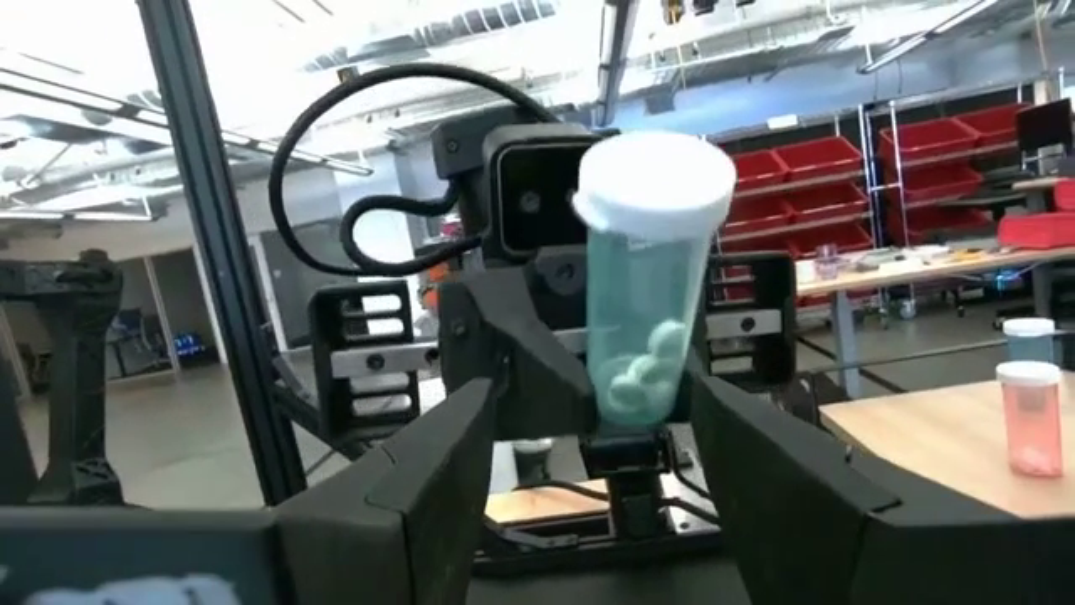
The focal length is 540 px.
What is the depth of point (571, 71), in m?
4.342
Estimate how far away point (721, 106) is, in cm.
446.5
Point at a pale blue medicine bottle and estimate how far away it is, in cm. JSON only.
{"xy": [650, 200], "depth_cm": 8.8}
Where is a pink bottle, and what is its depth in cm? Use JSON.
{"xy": [1028, 378], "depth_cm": 29.9}
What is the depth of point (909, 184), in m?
3.924
